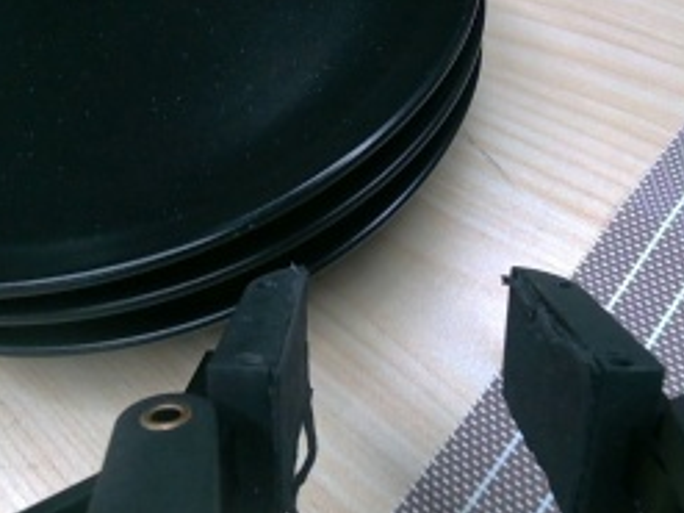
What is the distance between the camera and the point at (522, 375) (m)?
0.09 meters
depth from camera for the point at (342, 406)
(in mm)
148 millimeters
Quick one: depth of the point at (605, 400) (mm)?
67 millimeters
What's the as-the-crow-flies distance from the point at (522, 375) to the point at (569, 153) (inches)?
5 inches
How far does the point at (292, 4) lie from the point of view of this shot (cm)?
20 centimeters
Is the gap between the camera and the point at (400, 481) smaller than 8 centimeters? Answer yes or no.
no
